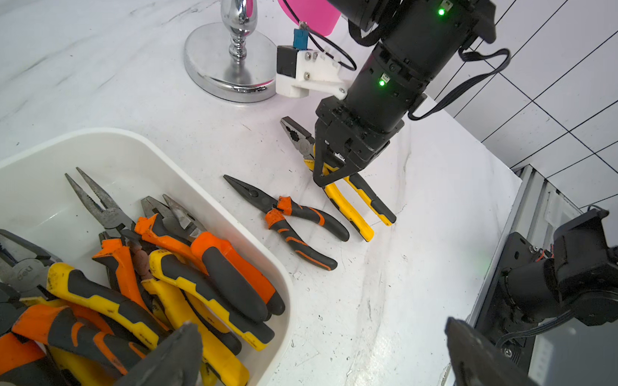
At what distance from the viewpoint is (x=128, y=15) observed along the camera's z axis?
374 mm

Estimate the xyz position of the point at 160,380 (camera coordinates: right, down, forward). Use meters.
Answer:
(-0.043, 0.051, 0.075)

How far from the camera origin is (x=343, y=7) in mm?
181

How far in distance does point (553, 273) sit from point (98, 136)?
497mm

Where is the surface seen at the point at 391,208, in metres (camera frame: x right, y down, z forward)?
(0.118, 0.020, 0.355)

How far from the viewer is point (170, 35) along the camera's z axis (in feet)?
1.25

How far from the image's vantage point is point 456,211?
0.39m

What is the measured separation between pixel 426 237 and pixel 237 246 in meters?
0.26

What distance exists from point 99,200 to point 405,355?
34.2cm

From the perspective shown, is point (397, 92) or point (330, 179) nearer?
point (397, 92)

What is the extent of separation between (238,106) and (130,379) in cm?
33.4

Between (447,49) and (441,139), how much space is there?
32.0 centimetres

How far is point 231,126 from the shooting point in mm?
337

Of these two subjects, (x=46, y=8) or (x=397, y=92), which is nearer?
(x=397, y=92)

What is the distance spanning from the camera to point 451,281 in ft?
1.09

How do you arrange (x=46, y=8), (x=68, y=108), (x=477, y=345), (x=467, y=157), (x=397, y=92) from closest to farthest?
1. (x=477, y=345)
2. (x=397, y=92)
3. (x=68, y=108)
4. (x=46, y=8)
5. (x=467, y=157)

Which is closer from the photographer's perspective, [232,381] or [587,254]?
[232,381]

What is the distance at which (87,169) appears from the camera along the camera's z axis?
0.789 feet

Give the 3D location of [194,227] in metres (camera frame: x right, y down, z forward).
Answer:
(-0.103, 0.029, 0.232)

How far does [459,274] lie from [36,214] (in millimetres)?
468

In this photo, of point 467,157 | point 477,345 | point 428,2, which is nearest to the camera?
point 477,345

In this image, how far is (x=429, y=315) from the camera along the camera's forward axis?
301mm

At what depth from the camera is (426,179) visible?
404 mm
